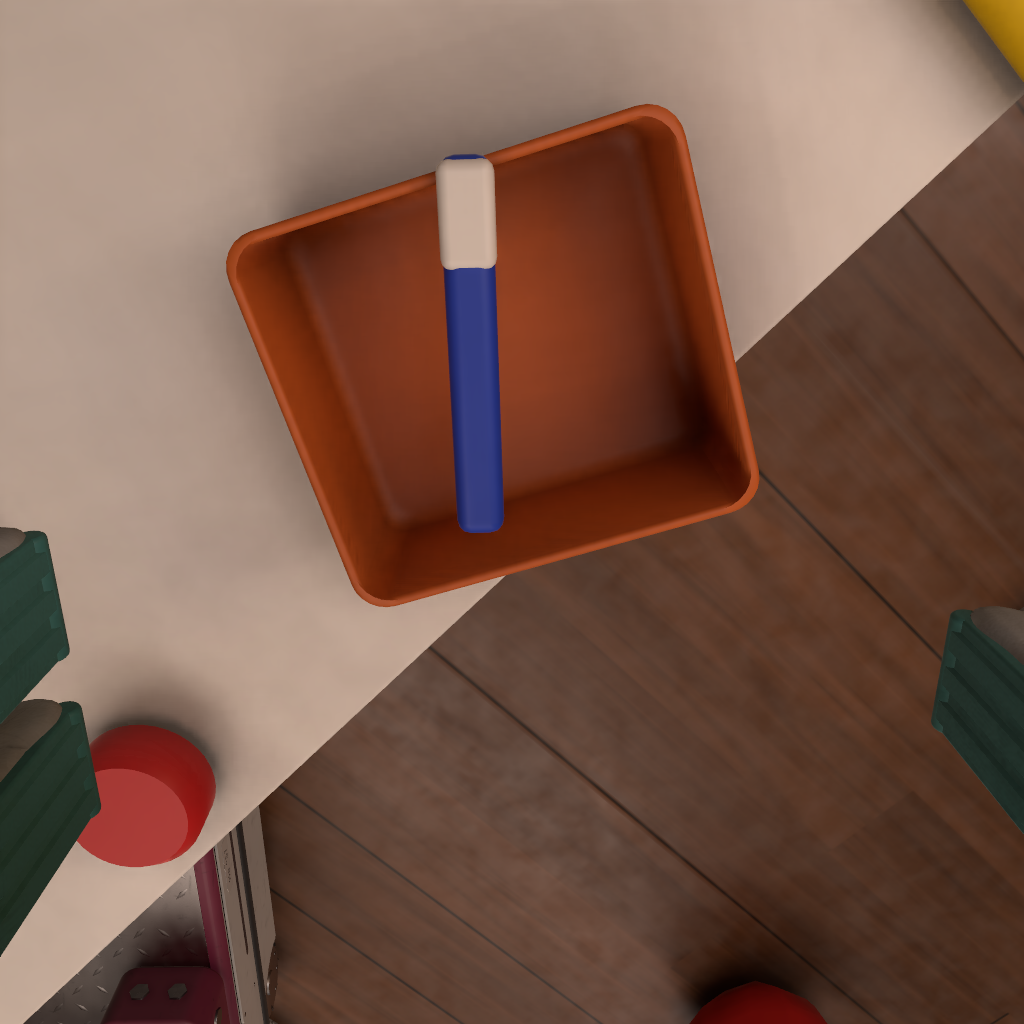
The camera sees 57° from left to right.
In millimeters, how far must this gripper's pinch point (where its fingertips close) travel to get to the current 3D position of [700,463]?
179

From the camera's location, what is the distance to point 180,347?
11.97 inches

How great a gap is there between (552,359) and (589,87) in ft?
0.267

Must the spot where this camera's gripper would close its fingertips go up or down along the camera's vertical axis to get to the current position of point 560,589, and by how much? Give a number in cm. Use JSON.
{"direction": "down", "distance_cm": 7.5}

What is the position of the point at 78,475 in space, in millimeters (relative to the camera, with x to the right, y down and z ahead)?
(-149, -13, 320)

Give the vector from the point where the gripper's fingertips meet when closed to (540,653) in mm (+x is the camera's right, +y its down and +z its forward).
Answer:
(37, 160, 1070)

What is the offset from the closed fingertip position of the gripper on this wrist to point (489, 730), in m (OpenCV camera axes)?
(-0.030, 0.269, 1.112)

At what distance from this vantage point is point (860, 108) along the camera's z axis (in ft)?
0.917

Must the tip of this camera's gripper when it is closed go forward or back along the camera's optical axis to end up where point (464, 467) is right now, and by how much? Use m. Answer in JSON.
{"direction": "forward", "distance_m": 0.117}

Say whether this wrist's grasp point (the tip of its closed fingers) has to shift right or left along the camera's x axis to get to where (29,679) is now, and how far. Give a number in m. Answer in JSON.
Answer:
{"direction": "left", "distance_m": 0.060}

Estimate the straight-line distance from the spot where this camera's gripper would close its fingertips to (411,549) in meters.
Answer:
0.174

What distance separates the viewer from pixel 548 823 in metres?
1.299

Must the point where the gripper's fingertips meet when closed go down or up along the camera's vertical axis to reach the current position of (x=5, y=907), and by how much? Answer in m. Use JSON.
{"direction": "down", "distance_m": 0.026}

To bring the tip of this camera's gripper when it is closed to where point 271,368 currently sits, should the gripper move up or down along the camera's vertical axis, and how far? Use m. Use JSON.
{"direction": "up", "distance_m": 0.060}

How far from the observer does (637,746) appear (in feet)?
4.114

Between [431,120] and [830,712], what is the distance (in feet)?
3.687

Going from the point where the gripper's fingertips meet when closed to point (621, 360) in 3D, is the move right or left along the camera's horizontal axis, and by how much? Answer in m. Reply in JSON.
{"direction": "right", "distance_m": 0.036}

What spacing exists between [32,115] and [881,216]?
0.854 ft

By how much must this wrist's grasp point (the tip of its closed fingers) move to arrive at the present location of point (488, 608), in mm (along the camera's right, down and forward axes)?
(-29, 100, 1046)

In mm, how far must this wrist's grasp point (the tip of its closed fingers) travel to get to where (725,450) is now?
174
